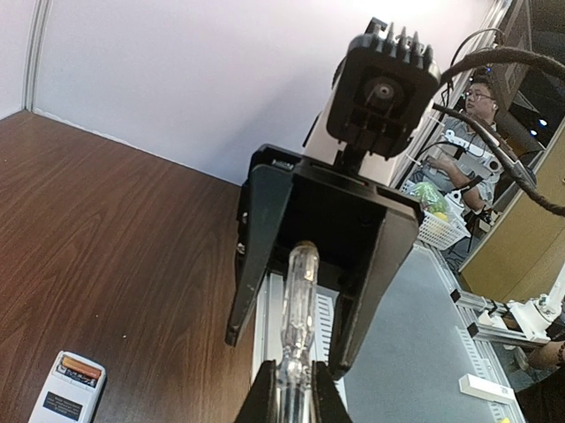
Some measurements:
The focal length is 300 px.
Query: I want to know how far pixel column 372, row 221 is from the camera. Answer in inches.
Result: Maybe 5.9 in.
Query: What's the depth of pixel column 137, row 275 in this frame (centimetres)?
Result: It's about 36.0 cm away.
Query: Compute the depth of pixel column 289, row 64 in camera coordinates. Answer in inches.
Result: The depth is 22.4 in.
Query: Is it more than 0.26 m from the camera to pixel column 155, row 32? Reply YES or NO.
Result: YES
